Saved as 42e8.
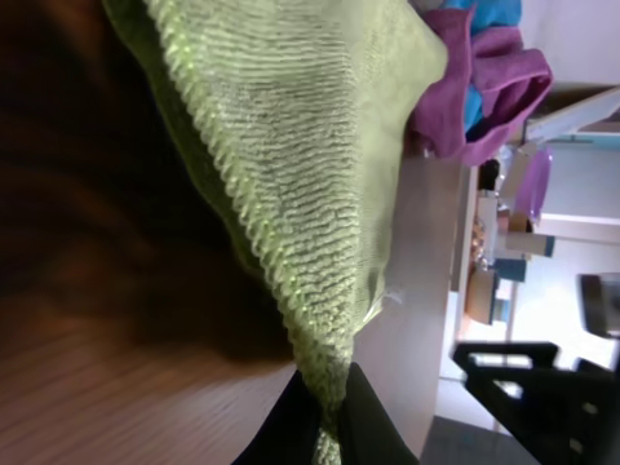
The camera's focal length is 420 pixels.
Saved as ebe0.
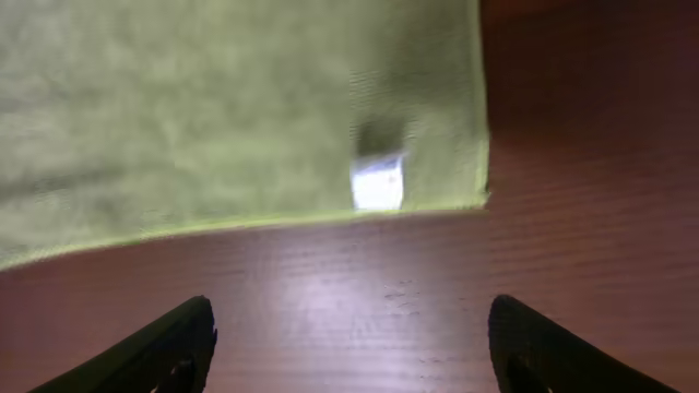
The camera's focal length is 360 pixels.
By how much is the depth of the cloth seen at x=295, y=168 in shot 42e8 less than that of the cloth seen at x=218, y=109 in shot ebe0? 6 cm
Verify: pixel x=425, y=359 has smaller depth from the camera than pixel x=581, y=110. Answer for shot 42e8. yes
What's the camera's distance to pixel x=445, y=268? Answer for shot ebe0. 16 cm
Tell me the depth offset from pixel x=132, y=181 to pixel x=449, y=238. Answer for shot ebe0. -3 cm
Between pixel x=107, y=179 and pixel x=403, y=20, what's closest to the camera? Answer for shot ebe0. pixel x=403, y=20
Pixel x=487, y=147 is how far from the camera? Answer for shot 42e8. 47 cm
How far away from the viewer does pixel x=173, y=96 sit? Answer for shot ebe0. 17 cm
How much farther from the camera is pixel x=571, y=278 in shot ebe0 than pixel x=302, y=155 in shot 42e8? 4 cm
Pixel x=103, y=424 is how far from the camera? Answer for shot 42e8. 11 cm
